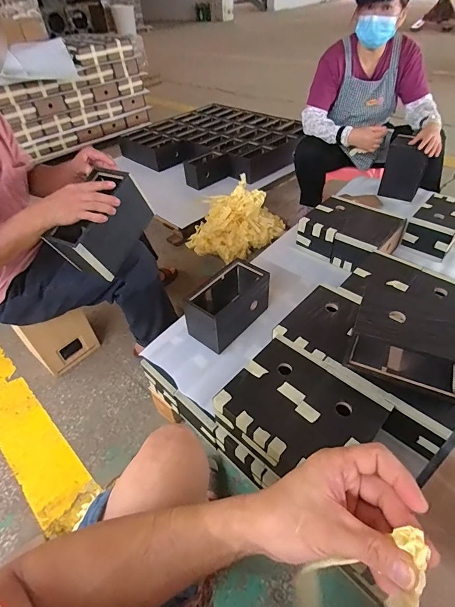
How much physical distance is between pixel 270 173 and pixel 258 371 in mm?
1572

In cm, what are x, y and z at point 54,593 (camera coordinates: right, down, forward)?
(-14.9, 25.0, 28.9)

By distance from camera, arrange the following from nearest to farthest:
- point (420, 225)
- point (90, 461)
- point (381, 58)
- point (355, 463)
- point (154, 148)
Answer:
point (355, 463)
point (90, 461)
point (420, 225)
point (381, 58)
point (154, 148)

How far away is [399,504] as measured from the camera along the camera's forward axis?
0.270m

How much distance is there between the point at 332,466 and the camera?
0.938ft

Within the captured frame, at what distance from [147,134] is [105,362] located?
5.807 ft

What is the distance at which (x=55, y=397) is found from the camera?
114.0cm

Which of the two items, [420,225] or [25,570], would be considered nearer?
[25,570]

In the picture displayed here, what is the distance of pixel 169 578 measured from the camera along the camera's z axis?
30.1 cm

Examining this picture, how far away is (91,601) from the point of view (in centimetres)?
29.2

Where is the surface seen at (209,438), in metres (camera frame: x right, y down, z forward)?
(-0.042, 0.316, 0.789)

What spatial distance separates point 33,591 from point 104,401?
2.854 ft

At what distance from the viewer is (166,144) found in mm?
2199

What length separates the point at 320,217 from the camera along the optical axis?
112.5 cm

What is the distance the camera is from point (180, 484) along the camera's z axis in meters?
0.405

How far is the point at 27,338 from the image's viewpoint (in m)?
1.052

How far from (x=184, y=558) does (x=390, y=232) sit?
3.440ft

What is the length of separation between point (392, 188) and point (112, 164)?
3.677 ft

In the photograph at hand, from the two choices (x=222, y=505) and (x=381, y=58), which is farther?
(x=381, y=58)

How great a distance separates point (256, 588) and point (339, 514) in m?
0.683

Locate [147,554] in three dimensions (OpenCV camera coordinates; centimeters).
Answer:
(-7.3, 22.8, 30.5)

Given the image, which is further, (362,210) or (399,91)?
(399,91)

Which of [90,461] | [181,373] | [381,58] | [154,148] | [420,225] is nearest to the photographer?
[181,373]
